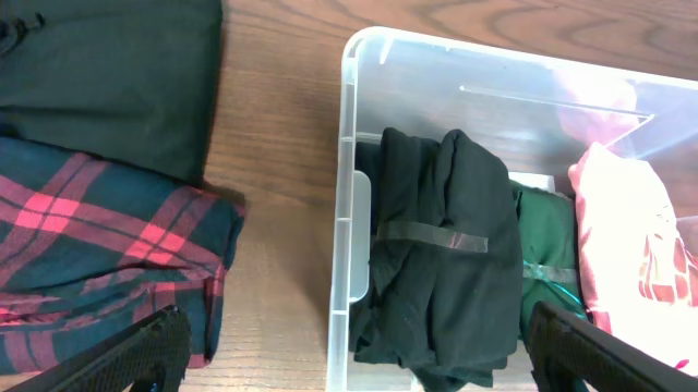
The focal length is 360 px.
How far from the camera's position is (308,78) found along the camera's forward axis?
1.229ft

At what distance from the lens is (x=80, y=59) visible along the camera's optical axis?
11.19 inches

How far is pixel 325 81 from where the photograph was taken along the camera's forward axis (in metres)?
0.378

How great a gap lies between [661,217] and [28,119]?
1.778 feet

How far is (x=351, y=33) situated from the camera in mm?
400

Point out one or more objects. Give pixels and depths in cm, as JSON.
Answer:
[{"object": "plaid", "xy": [98, 261], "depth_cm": 24.5}]

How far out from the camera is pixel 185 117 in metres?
0.301

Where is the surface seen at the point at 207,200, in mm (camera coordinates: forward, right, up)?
(281, -114, -4)

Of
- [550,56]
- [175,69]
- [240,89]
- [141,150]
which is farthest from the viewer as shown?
[550,56]

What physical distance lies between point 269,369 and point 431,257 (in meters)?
0.167

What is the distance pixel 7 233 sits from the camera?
246 mm

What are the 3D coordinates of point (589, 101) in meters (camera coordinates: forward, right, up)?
(0.303, 0.205, 0.082)

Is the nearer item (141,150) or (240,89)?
(141,150)

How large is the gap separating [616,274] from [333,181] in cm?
25.8

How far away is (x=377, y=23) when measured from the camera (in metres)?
0.411

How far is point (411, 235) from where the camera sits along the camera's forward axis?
0.784ft

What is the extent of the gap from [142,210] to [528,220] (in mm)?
309

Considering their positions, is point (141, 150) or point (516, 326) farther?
point (141, 150)
